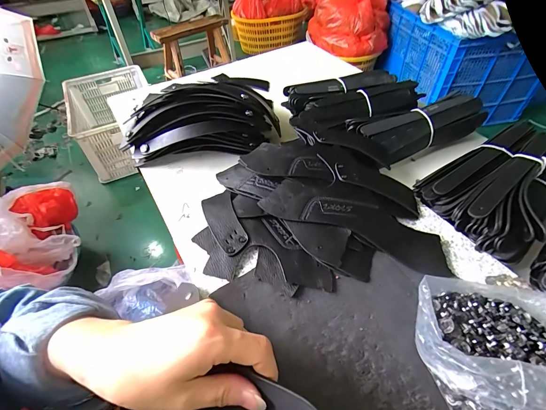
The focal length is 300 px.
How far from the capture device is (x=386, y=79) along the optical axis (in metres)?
0.58

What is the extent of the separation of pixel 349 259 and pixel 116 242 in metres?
1.37

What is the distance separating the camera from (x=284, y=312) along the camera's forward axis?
0.30 meters

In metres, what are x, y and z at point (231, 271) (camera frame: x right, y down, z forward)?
(-0.046, 0.073, 0.333)

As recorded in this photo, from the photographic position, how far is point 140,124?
461 mm

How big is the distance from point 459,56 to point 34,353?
1.81m

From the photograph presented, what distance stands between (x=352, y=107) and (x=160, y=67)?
6.912 feet

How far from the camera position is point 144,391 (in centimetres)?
17.3

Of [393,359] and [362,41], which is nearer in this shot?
[393,359]

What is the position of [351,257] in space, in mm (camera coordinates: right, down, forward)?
(86, 58, 329)

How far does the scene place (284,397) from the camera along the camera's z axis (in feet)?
0.60

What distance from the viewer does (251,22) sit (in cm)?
227.3

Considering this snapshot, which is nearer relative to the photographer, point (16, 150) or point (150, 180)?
point (150, 180)

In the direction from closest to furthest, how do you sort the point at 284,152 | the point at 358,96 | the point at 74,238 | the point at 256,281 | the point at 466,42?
the point at 256,281 → the point at 284,152 → the point at 358,96 → the point at 74,238 → the point at 466,42

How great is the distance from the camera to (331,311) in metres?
0.30

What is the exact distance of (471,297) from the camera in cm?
26.3

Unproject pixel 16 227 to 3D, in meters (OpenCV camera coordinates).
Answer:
(-0.836, 0.074, 0.976)

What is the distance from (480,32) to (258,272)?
164.3 centimetres

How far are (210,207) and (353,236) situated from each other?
18.9 cm

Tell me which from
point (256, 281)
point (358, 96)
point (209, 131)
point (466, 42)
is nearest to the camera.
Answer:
point (256, 281)

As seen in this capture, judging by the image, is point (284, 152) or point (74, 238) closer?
point (284, 152)

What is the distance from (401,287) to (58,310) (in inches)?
12.43

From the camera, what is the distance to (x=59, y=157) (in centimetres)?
187.2
